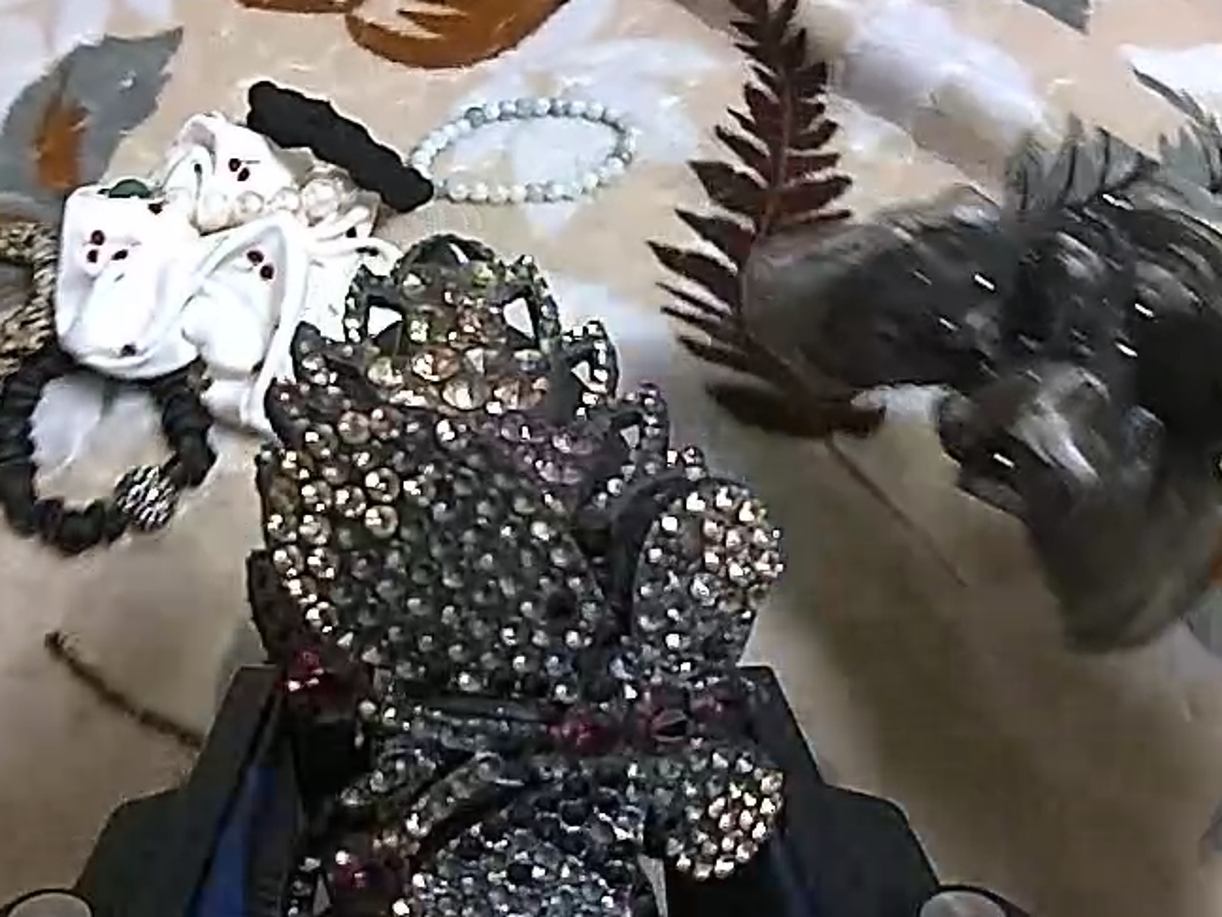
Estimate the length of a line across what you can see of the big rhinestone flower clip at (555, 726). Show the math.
Physical size ≈ 4.0 cm
Endpoints: (309, 728), (754, 725)
Size in the image = √((754 - 309)² + (728 - 725)²) = 445 px
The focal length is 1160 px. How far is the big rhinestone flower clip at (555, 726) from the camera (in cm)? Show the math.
Depth = focal length · physical size / size in the image = 1160 · 4.0 / 445 = 10.4 cm
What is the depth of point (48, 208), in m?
0.29
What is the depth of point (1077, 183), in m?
0.34
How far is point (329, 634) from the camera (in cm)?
10.1
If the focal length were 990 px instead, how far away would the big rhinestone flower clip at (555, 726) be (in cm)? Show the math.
Depth = focal length · physical size / size in the image = 990 · 4.0 / 445 = 8.9 cm
